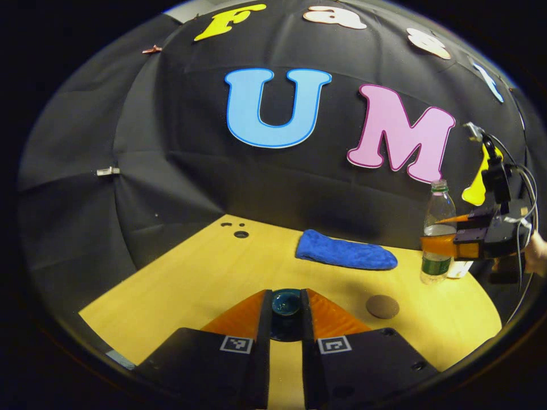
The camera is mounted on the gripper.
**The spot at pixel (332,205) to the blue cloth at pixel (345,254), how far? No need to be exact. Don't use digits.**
One hundred ninety-eight millimetres.

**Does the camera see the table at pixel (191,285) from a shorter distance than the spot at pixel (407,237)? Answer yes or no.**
Yes.

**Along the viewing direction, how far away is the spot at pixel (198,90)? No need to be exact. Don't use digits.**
Four hundred ninety-three millimetres.

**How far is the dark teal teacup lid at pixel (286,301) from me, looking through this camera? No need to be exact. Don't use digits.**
One hundred twenty millimetres.

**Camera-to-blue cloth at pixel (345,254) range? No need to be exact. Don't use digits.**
Five hundred forty-eight millimetres.

